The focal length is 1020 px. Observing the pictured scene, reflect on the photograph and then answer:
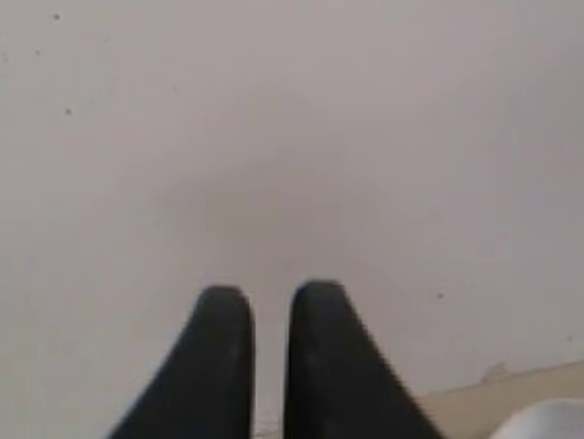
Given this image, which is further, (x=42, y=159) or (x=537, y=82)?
(x=42, y=159)

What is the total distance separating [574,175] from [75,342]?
40.8 centimetres

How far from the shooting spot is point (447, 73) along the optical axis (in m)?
0.64

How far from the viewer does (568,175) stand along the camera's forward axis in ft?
2.14

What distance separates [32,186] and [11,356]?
164 mm

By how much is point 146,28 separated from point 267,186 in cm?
13.7

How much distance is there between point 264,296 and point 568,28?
0.30 meters

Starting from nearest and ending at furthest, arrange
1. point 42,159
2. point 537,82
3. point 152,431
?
point 152,431 < point 537,82 < point 42,159

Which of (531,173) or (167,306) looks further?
(167,306)

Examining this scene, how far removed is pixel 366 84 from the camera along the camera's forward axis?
2.143ft

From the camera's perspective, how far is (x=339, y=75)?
0.66m

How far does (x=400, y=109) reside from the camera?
656 millimetres

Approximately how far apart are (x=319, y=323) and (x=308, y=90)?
567 millimetres

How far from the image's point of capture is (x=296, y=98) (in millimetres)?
670

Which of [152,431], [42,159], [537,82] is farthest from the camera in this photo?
[42,159]

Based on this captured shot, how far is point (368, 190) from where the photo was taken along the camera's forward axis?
69.2cm

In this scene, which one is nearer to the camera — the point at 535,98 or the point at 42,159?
the point at 535,98

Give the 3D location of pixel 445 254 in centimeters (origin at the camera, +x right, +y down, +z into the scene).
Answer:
(10.4, 2.3, 70.4)

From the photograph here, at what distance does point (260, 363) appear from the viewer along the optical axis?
77.7 cm

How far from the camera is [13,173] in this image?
75.3 cm

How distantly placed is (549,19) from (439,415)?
28.5cm

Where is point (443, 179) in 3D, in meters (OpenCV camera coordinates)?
(0.099, -0.026, 0.675)

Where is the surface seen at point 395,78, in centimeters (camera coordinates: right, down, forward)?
(6.6, -8.9, 64.6)
